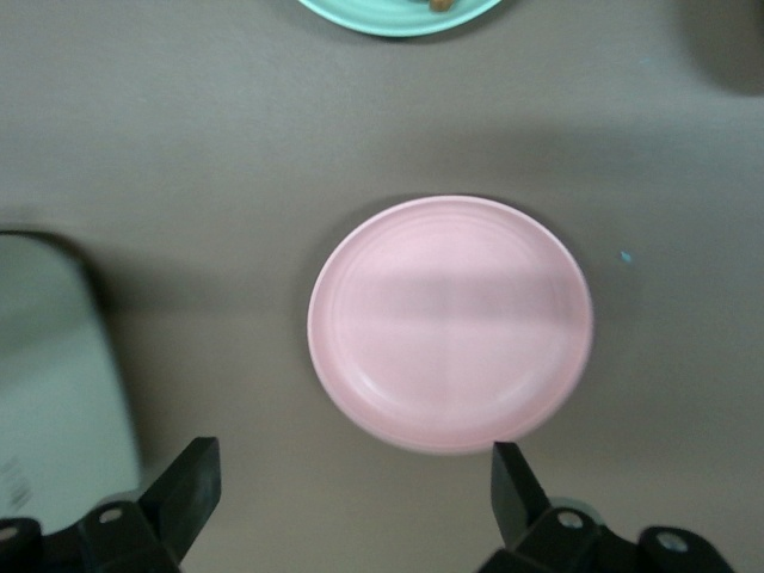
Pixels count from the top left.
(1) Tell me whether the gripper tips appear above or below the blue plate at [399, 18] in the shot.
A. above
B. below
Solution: B. below
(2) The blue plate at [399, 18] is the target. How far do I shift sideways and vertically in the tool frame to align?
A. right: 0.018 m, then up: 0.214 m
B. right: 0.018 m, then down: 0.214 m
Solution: A. right: 0.018 m, then up: 0.214 m
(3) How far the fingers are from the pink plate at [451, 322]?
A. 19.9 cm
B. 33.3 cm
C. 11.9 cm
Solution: A. 19.9 cm
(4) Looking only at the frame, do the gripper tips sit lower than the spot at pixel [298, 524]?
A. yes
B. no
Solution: B. no
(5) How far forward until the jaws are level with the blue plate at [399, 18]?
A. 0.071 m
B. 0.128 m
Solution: B. 0.128 m
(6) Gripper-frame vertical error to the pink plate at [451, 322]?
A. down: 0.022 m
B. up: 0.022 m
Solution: B. up: 0.022 m
